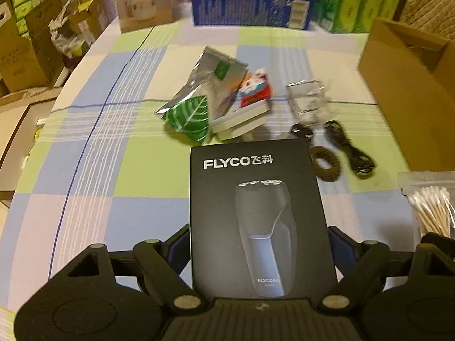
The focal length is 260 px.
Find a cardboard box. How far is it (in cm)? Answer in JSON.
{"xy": [449, 120], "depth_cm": 24.7}
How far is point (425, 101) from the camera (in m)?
0.289
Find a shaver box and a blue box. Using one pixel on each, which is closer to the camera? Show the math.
Shaver box: pixel (260, 238), depth ≈ 13.3 cm
Blue box: pixel (216, 7), depth ≈ 49.0 cm
Compare the depths: 13.3 < 49.0
Closer: shaver box
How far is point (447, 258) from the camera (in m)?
0.073
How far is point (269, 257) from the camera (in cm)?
12.9
